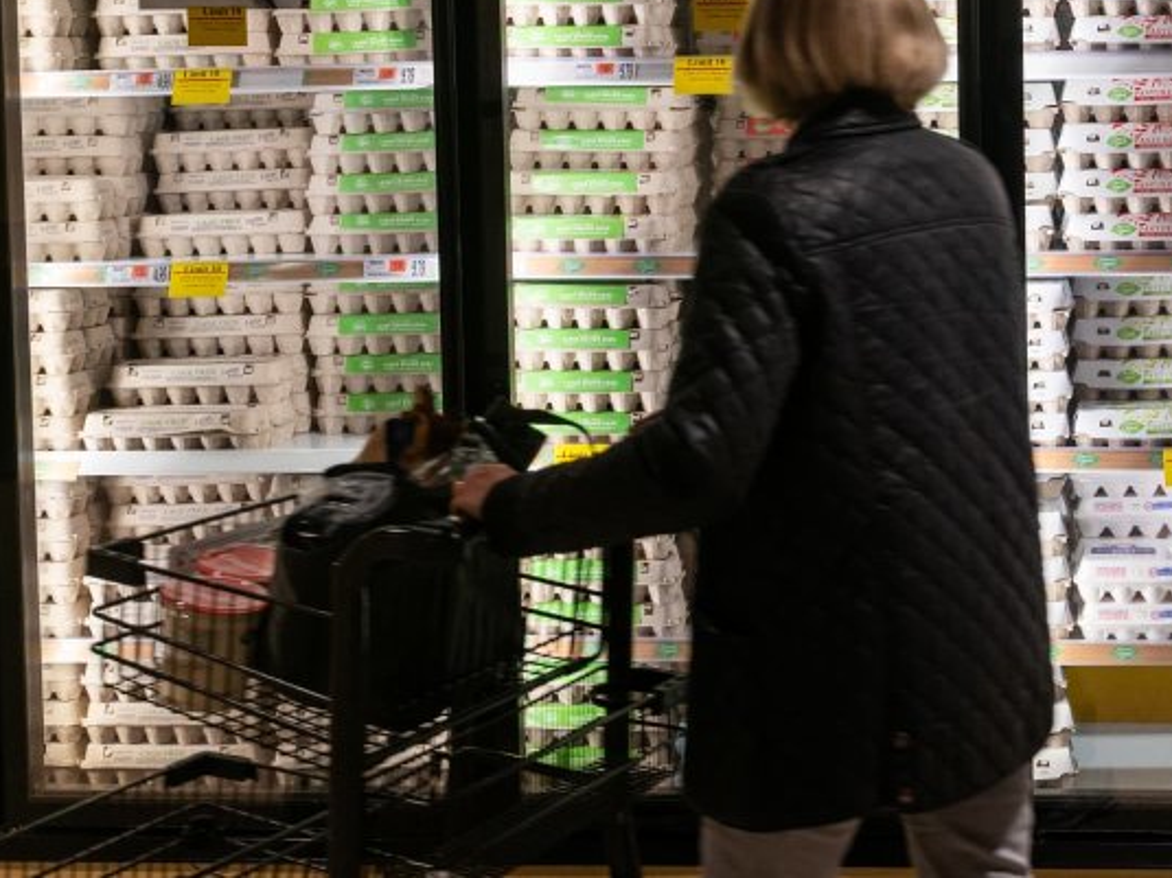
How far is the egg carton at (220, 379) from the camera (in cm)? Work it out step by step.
Edges: (109, 384), (307, 380)
Actual span ≈ 36.4 cm
Span in pixels = √((307 − 109)² + (384 − 380)²) = 198 px
Focal length ≈ 2070 px
Depth = focal length × actual span / span in pixels = 2070 × 36.4 / 198 = 380.5 cm
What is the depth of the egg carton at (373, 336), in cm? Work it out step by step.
Edges: (306, 334), (440, 333)
Actual span ≈ 24.7 cm
Span in pixels = √((440 − 306)² + (334 − 333)²) = 134 px
Depth = focal length × actual span / span in pixels = 2070 × 24.7 / 134 = 381.6 cm
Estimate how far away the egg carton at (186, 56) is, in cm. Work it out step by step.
Edges: (97, 52), (273, 49)
Actual span ≈ 32.1 cm
Span in pixels = √((273 − 97)² + (52 − 49)²) = 176 px
Depth = focal length × actual span / span in pixels = 2070 × 32.1 / 176 = 377.5 cm
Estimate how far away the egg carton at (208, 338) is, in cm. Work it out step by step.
Edges: (132, 337), (306, 331)
Actual span ≈ 32.7 cm
Span in pixels = √((306 − 132)² + (337 − 331)²) = 174 px
Depth = focal length × actual span / span in pixels = 2070 × 32.7 / 174 = 389.0 cm
